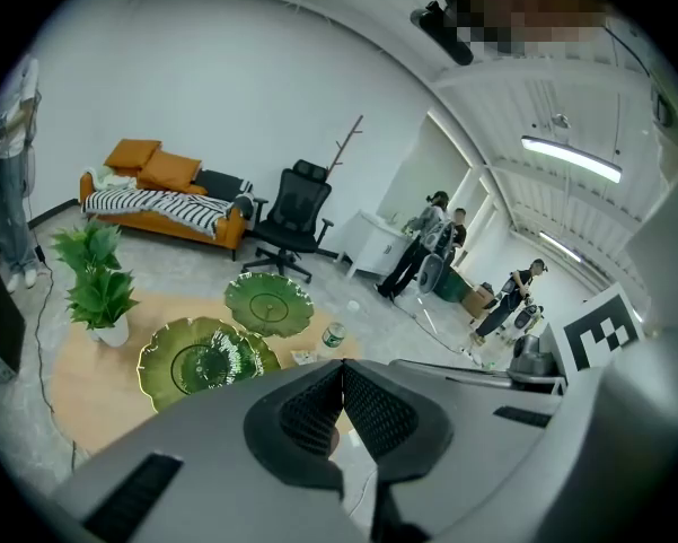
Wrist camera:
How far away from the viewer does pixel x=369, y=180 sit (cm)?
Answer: 202 cm
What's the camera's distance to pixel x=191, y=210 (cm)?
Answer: 113 cm
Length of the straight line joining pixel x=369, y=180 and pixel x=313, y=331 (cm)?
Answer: 203 cm
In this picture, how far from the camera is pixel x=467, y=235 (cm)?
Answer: 347 cm
